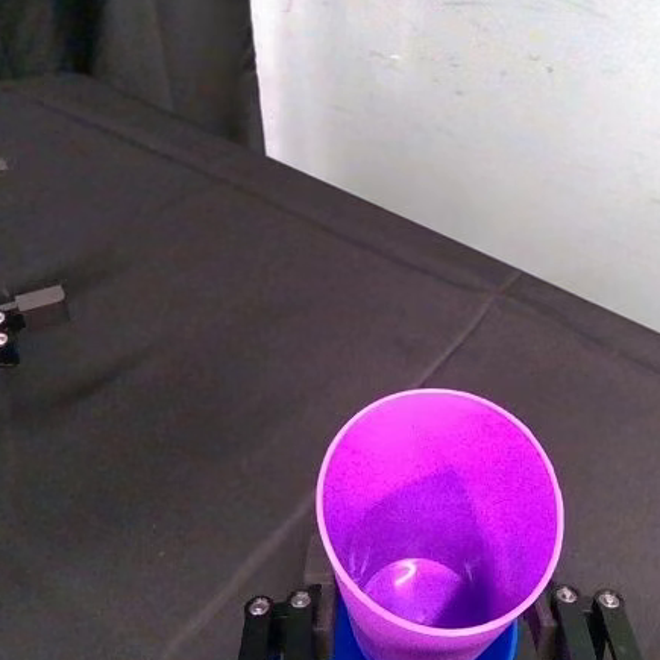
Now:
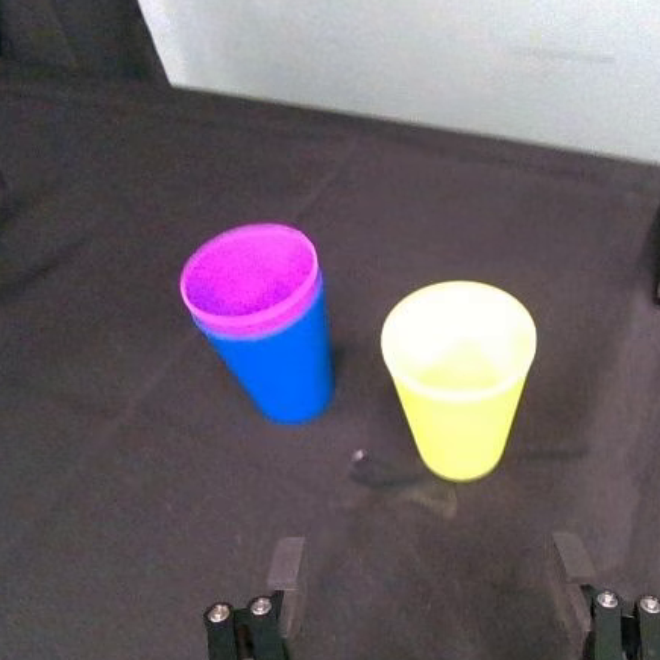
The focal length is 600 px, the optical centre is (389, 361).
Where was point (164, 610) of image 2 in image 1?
out of view
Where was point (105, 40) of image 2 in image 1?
[206, 81]
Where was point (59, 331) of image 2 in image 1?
[92, 493]
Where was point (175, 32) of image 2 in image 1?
[276, 82]
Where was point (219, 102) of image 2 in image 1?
[329, 198]
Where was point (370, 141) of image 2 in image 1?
[509, 300]
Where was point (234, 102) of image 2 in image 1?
[347, 202]
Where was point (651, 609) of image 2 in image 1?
on the gripper
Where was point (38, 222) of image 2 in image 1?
[93, 311]
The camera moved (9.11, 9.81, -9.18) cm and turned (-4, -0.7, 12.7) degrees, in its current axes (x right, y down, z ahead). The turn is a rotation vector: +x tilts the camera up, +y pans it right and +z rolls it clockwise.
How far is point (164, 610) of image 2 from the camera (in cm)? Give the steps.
Same point in image 1: out of view, so can't triangulate
Depth ≈ 27.2 cm
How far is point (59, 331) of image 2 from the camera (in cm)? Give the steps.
Same point in image 1: (92, 493)
Lens distortion: small
Corrected for the turn = (92, 493) rotated by (4, 0.7, -12.7) degrees = (137, 509)
Shift in y = 509 - 331 = 178 px
Pixels from centre = 509 - 361 = 148 px
Depth = (focal length * move down - pixels from centre * move ahead) / shift = (600 * 9.81 - 148 * (-9.18)) / 178 = (5886 - (-1358.64)) / 178 = 7244.64 / 178 = 40.7 cm
